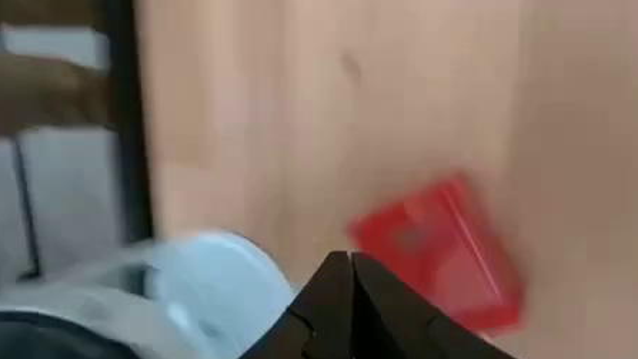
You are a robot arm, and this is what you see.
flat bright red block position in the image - (438, 254)
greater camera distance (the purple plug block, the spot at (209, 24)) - Not in the image.
